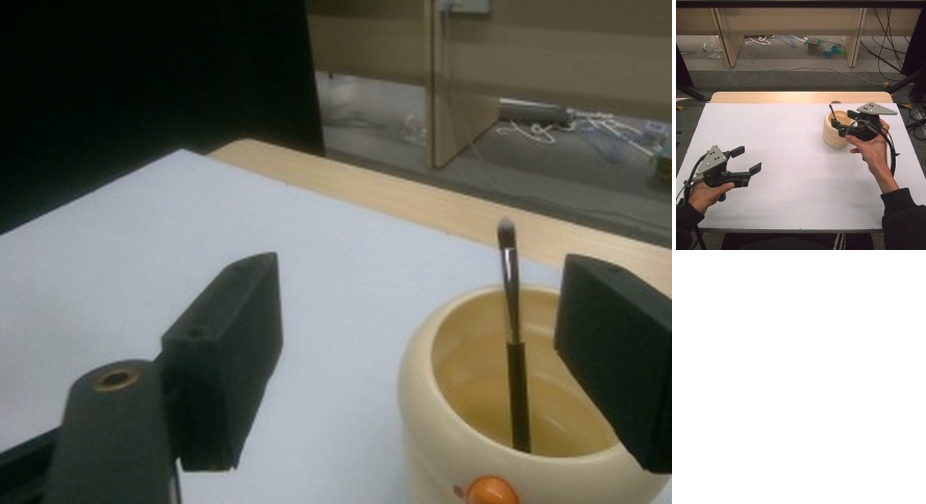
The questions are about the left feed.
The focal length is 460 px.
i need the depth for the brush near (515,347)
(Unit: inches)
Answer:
7.1 in
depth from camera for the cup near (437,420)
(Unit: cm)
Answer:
15.4 cm
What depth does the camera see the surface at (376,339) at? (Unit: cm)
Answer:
31.4 cm
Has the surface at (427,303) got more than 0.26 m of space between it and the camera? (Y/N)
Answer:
Y
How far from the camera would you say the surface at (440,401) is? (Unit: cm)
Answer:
15.7 cm
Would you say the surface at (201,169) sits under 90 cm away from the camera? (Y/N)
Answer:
Y
